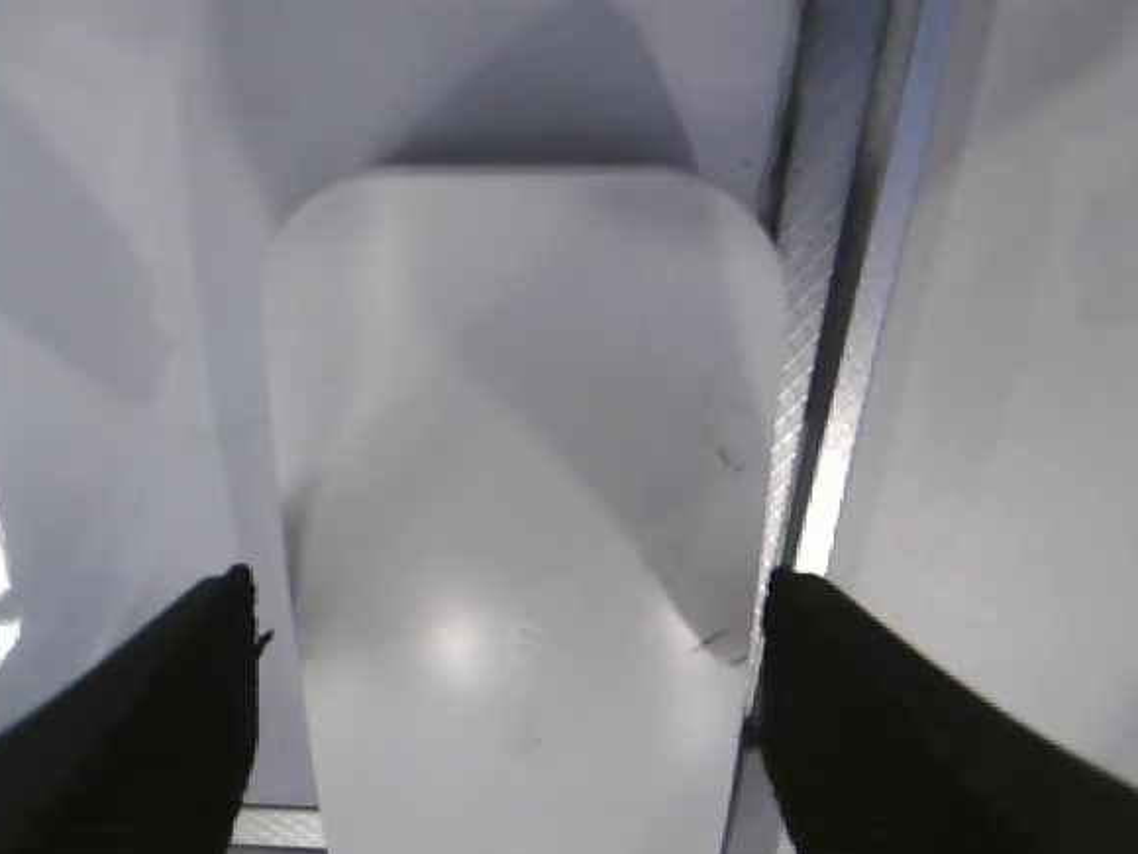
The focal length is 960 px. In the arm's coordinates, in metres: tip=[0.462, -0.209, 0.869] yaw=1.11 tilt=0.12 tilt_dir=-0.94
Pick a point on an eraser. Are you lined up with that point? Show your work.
Eraser: at (520, 493)
Spot straight below the gripper: (506, 604)
Error right in the image ≈ 0.001 m
Error up in the image ≈ 0.015 m
Image right, in the arm's axes = (cos(yaw), sin(yaw)) = (cos(1.11), sin(1.11)) = (0.445, 0.896)
Image up, in the arm's axes = (-sin(yaw), cos(yaw)) = (-0.896, 0.445)
Move = error right · image right + error up · image up = 0.001 · (0.445, 0.896) + 0.015 · (-0.896, 0.445) = (-0.013, 0.008) m
New position = tip + move = (0.462, -0.209) + (-0.013, 0.008) = (0.449, -0.201) m
Distance to move = √((-0.013)² + 0.008²) = 0.015 m
Lined up (within 0.02 m)? 0.015 < 0.02, so yes
